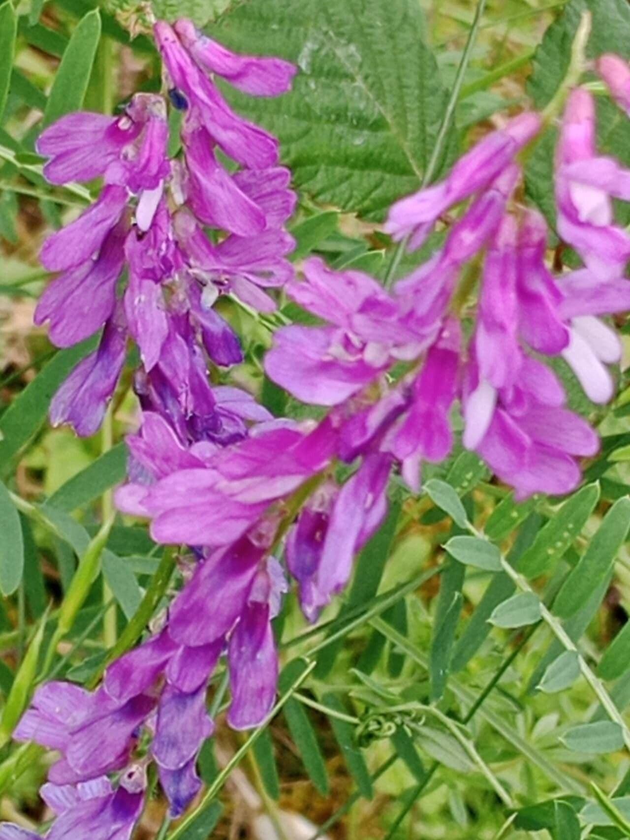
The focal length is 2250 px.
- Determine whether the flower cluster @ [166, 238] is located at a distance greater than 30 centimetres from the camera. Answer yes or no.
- No
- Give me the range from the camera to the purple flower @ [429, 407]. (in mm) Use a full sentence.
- Looking through the camera, the purple flower @ [429, 407] is about 170 millimetres away.
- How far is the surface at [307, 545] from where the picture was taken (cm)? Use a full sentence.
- The range from the camera to the surface at [307, 545] is 18.2 centimetres.
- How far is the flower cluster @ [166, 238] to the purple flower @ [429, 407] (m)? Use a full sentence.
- The direct distance between the flower cluster @ [166, 238] and the purple flower @ [429, 407] works out to 0.042 metres.
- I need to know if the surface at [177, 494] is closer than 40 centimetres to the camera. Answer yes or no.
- Yes
